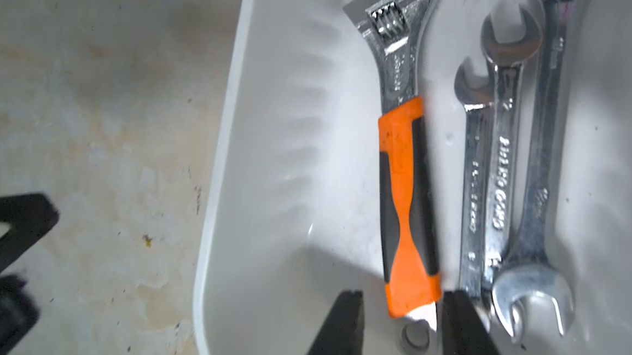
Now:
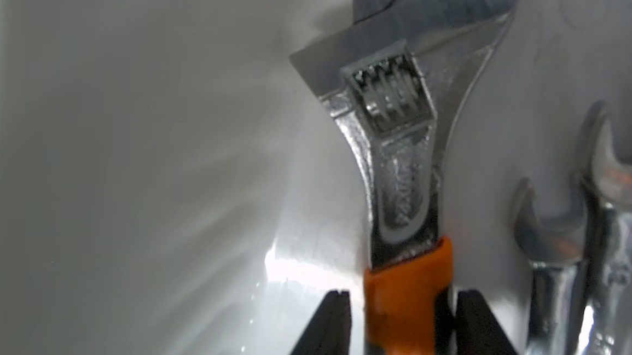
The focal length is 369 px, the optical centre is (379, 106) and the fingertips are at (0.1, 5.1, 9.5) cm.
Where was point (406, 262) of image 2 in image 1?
[398, 106]
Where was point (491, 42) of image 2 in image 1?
out of view
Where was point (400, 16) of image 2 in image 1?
out of view
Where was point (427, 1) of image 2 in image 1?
out of view
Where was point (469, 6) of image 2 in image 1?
out of view
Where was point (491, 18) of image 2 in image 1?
out of view
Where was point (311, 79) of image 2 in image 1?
[352, 17]
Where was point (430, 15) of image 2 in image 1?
out of view
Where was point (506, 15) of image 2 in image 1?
out of view
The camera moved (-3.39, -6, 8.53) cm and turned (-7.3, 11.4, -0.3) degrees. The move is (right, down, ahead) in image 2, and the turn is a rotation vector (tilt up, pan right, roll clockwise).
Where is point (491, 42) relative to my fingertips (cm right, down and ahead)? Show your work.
Same point in image 1: out of view, so can't triangulate
Depth: about 8.3 cm
Right of the camera = (x - centre x) * depth / focal length = (491 - 379) * 8.3 / 369 = 2.5 cm
Down from the camera = (y - centre y) * depth / focal length = (42 - 106) * 8.3 / 369 = -1.4 cm
Offset = (right, down, depth) - fingertips = (2.5, -1.4, 8.3) - (0.1, 5.1, 9.5) = (2.4, -6.5, -1.2) cm
Is that point where the fingertips would close? no
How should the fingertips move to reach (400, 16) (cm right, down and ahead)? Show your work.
Same point in image 1: out of view, so can't triangulate
Depth: about 8.2 cm
Right of the camera = (x - centre x) * depth / focal length = (400 - 379) * 8.2 / 369 = 0.5 cm
Down from the camera = (y - centre y) * depth / focal length = (16 - 106) * 8.2 / 369 = -2.0 cm
Offset = (right, down, depth) - fingertips = (0.5, -2.0, 8.2) - (0.1, 5.1, 9.5) = (0.4, -7.1, -1.3) cm
Is that point where the fingertips would close? no
